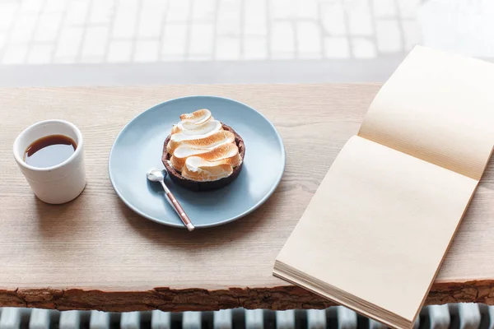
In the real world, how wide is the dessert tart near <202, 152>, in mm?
92 mm
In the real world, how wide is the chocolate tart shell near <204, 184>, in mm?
85 mm
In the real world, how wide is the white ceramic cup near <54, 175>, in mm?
71 mm
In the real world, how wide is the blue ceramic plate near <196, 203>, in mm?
203 mm
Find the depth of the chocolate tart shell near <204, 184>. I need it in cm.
100.1 cm
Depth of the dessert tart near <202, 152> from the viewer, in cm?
100.7 cm
